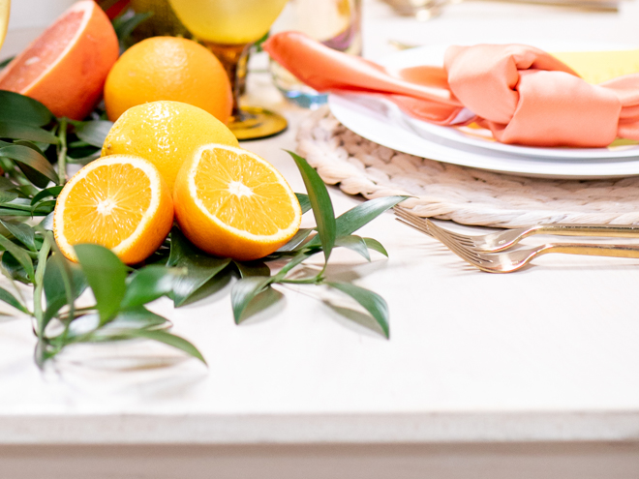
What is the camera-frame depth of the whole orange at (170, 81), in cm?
207.0
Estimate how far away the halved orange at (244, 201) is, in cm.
193.2
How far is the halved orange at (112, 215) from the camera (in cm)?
193.1
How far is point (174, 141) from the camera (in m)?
1.99
